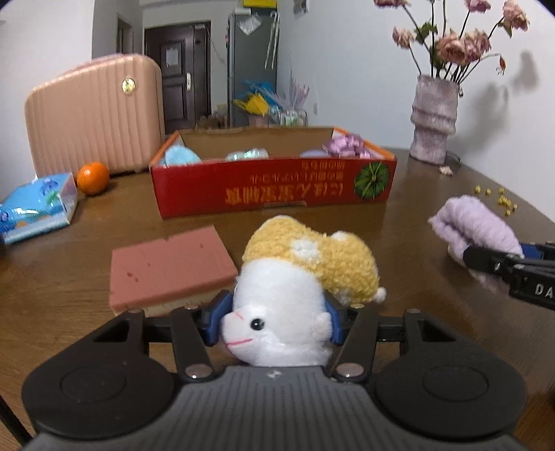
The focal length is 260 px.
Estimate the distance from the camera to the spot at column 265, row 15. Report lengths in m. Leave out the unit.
2.20

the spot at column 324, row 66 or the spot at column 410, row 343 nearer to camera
spot at column 410, row 343

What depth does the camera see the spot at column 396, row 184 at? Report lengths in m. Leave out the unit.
0.44

